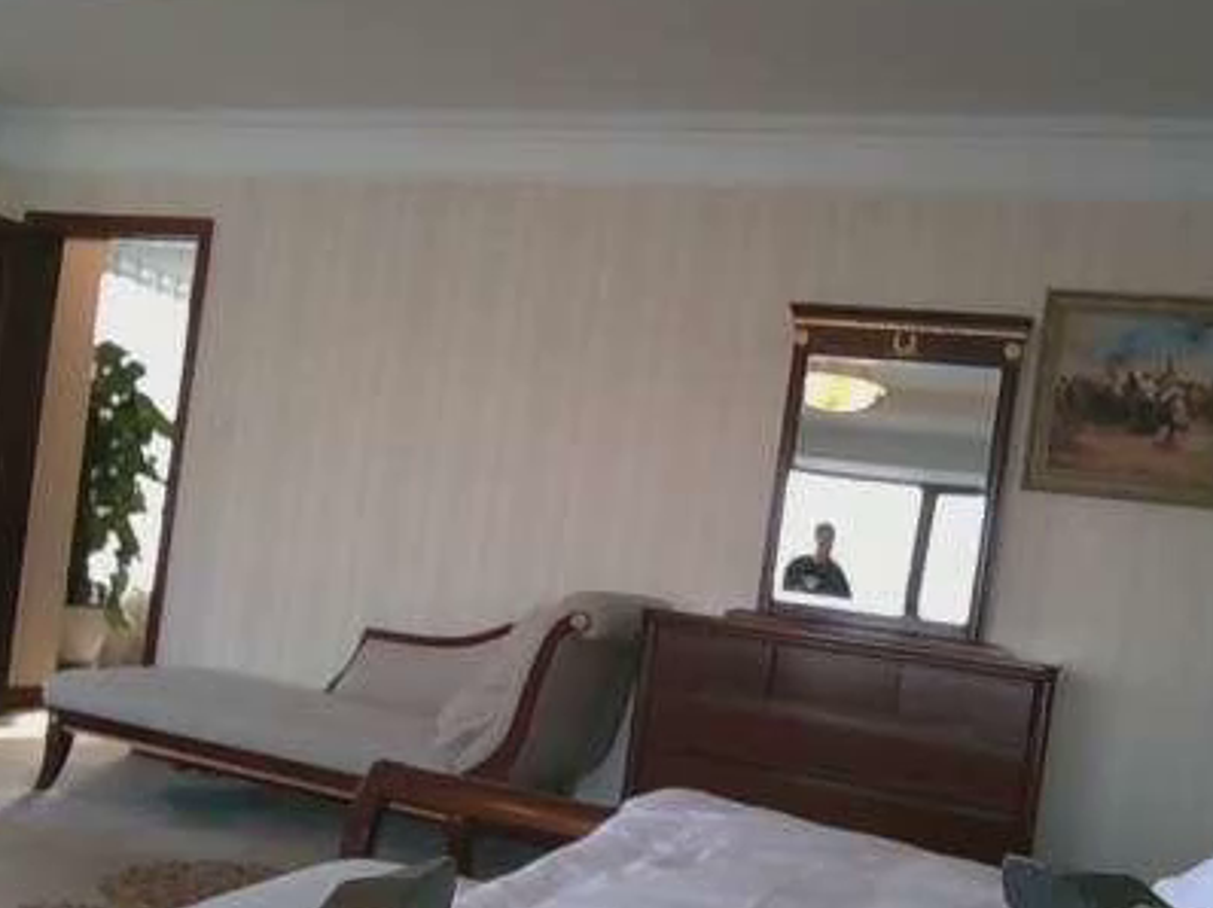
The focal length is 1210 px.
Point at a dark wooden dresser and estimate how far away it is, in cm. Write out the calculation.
Pixel: (909, 741)
Endpoints: (638, 695), (1043, 763)
Apparent span = sqrt((1043 - 638)^2 + (763 - 695)^2) = 411 px
Actual span ≈ 112.3 cm
Depth = focal length * actual span / apparent span = 1210 * 112.3 / 411 = 330.6 cm
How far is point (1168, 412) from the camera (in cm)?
346.9
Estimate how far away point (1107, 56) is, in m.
3.114
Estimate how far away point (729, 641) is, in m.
3.384
